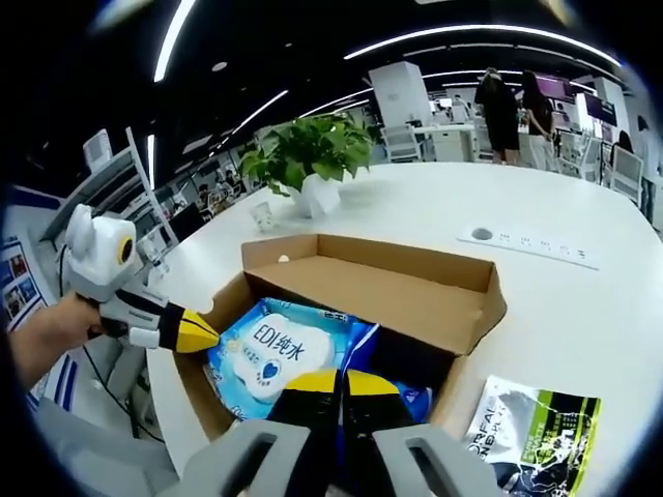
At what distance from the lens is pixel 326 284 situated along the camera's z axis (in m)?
0.25

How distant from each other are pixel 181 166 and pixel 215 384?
6860 mm

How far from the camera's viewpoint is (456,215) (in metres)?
0.42

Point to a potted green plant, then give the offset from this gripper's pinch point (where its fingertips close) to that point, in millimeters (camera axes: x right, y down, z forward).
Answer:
(311,155), offset (-85, -335, 375)

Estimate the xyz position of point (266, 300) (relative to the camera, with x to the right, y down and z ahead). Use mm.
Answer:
(-78, 37, 221)

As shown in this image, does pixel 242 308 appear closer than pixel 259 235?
Yes

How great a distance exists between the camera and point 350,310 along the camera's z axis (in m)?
0.18

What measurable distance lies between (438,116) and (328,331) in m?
5.66

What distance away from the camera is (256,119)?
503.0 centimetres

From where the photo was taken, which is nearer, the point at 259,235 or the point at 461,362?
the point at 461,362

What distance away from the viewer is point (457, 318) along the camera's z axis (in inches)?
6.46

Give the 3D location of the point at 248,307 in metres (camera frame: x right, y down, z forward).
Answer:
(-0.139, 0.062, 0.306)

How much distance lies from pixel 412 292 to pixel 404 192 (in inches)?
18.66

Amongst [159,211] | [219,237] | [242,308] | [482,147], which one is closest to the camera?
[242,308]

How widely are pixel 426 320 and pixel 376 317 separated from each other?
0.133 feet

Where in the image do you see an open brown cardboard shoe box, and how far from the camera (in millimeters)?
[414, 300], 204 millimeters

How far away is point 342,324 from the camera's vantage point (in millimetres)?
157

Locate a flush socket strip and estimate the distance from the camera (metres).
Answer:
(528, 246), 0.271 metres

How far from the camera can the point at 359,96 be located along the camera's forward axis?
4532 mm

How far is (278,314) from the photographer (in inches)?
8.00
